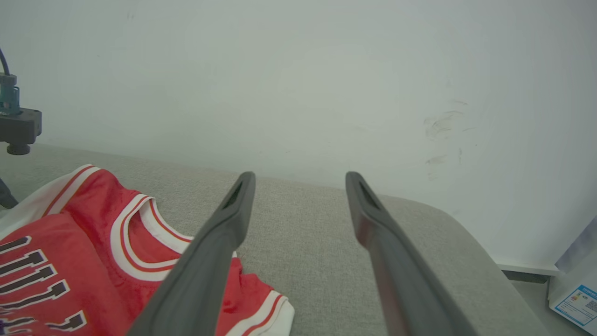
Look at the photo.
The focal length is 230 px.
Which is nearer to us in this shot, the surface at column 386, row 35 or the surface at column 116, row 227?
surface at column 116, row 227
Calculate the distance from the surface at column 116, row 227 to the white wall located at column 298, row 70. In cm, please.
43.1
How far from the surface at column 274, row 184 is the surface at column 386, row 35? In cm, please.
37.6
